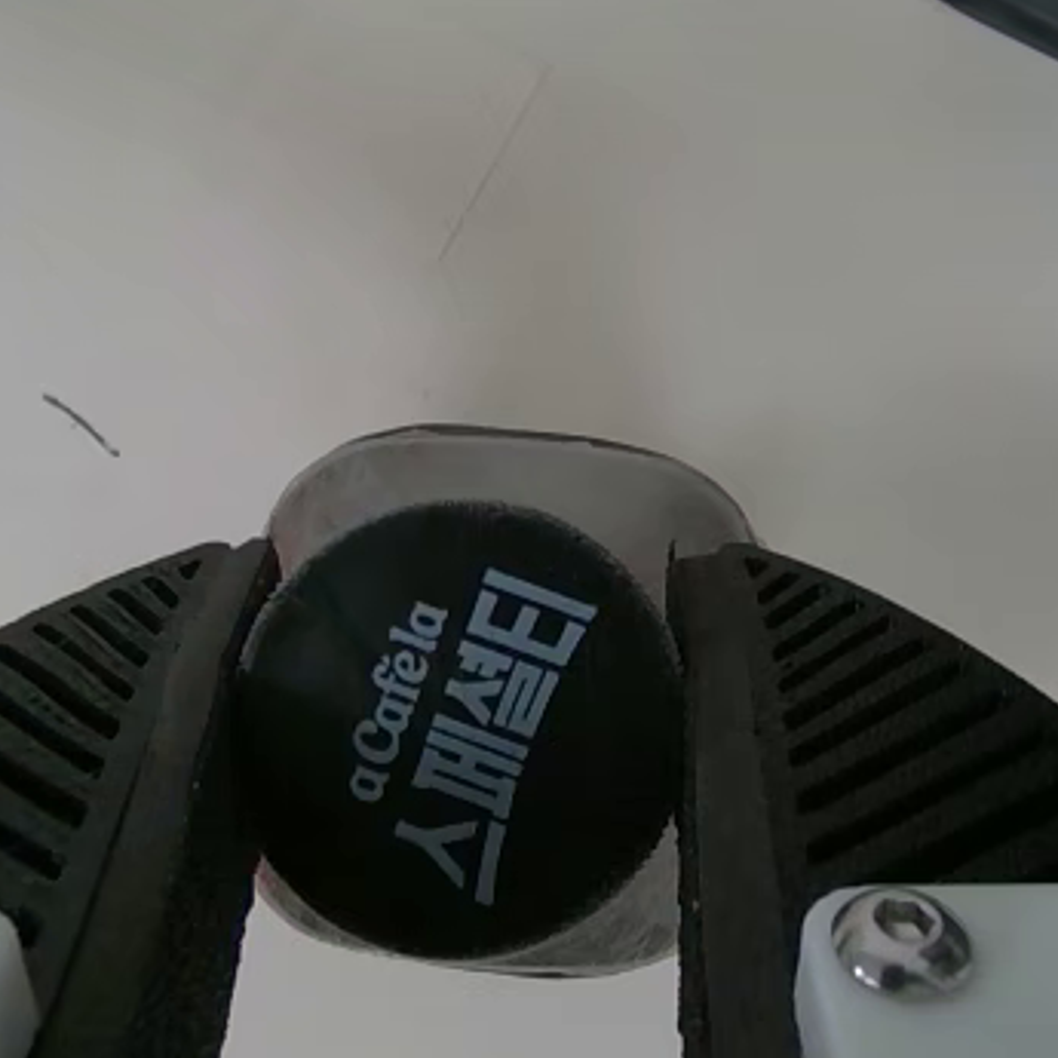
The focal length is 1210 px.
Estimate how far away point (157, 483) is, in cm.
26.9
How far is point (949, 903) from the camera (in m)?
0.07
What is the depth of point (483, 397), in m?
0.27
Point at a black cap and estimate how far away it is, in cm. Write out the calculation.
Location: (461, 734)
Edge pixels: (425, 506), (499, 950)
Apparent span = sqrt((499 - 425)**2 + (950 - 506)**2) = 450 px
Real span ~ 3.6 cm
Distance = focal length * real span / apparent span = 1210 * 3.6 / 450 = 9.7 cm
